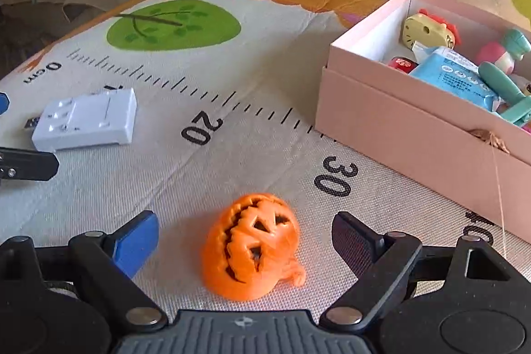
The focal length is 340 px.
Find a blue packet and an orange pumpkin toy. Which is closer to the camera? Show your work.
Blue packet: at (443, 68), depth ≈ 21.2 cm
Orange pumpkin toy: at (250, 248), depth ≈ 14.5 cm
Compare the depths: 14.5 < 21.2
Answer: orange pumpkin toy
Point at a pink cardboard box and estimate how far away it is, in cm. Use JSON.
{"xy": [390, 116], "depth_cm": 18.9}
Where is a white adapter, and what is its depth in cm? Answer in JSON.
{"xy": [88, 120], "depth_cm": 22.9}
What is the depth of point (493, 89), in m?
0.196
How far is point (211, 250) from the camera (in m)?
0.150
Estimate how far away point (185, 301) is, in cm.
15.4
